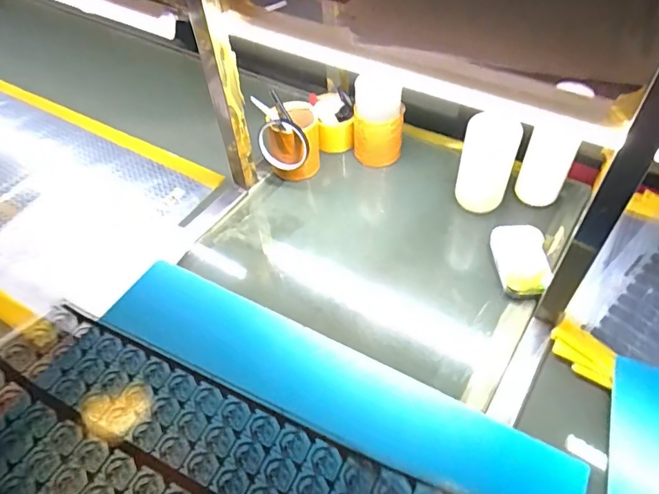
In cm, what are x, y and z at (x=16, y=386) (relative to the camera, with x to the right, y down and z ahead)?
(-35.7, 15.9, 54.9)

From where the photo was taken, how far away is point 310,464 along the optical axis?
0.515 m

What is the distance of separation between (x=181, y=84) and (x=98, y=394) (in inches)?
47.29

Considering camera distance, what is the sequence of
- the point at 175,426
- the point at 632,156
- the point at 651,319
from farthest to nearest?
1. the point at 651,319
2. the point at 175,426
3. the point at 632,156

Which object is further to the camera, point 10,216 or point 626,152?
point 10,216

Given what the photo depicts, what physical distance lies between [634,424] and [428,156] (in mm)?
494

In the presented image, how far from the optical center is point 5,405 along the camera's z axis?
53.6 centimetres

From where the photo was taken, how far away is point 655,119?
392 millimetres

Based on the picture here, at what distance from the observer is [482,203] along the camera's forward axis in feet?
2.402

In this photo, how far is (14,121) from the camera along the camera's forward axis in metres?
0.879

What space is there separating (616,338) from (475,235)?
0.228m

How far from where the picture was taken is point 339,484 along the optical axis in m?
0.501

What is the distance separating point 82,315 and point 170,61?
3.307 feet

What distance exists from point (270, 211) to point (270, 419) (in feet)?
1.073

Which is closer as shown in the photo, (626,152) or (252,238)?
(626,152)

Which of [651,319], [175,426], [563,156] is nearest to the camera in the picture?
[175,426]

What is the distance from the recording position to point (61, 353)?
23.28 inches

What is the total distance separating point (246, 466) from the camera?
515 millimetres

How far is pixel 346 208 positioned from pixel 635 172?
16.59 inches

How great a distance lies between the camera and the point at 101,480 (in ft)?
1.663

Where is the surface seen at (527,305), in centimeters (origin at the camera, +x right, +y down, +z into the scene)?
(25.9, 7.7, 62.9)

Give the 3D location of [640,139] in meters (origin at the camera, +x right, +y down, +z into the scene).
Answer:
(0.261, -0.091, 0.404)

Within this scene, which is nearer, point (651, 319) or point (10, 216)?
point (651, 319)
